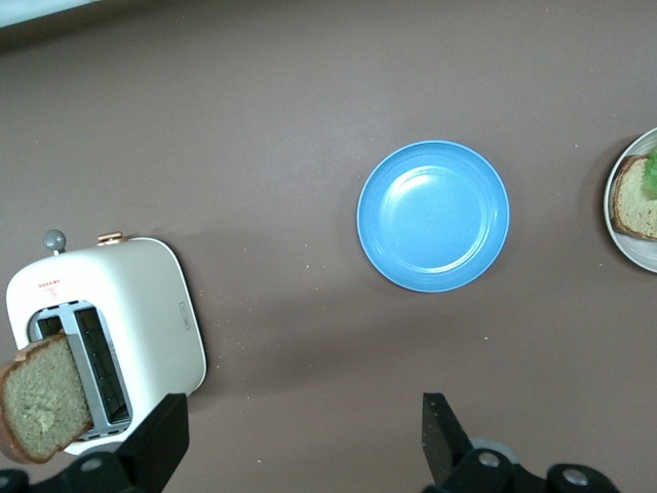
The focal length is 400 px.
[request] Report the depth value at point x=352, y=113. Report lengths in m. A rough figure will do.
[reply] Roughly 0.53 m.
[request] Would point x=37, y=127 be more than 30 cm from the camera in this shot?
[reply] yes
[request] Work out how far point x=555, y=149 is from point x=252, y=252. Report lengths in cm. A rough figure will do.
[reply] About 43 cm.
